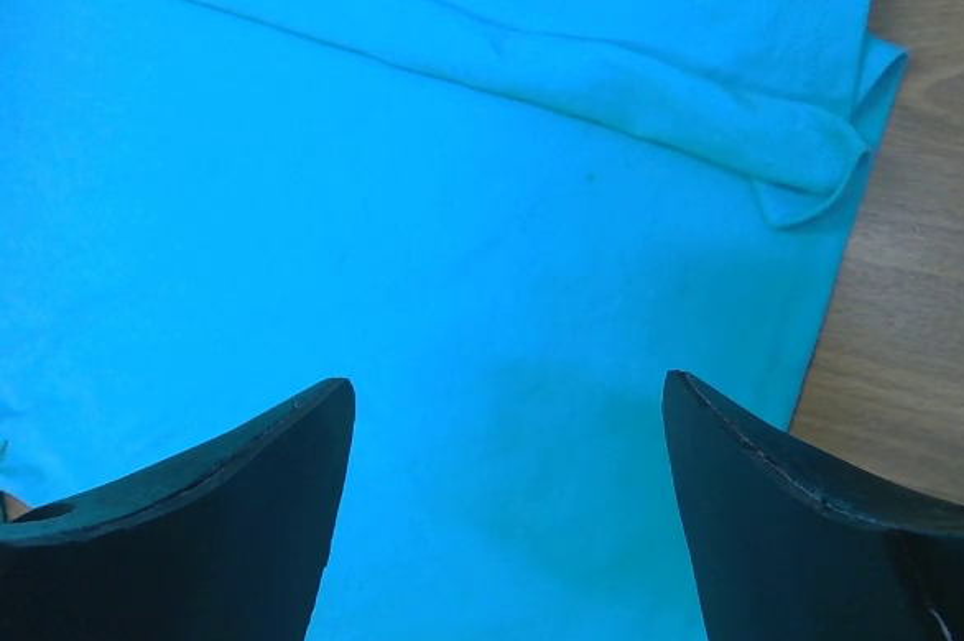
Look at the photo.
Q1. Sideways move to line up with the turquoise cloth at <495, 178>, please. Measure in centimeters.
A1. 0.8cm left.

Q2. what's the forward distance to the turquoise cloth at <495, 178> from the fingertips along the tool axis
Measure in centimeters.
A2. 12.5cm.

